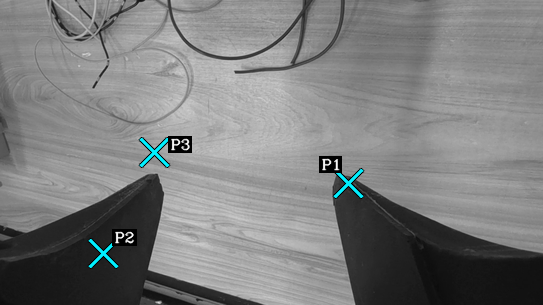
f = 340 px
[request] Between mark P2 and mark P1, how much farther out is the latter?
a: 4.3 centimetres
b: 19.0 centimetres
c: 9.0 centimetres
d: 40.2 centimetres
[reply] a
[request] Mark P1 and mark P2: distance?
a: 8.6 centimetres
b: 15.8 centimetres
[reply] a
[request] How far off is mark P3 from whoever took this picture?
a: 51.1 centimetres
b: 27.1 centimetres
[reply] b
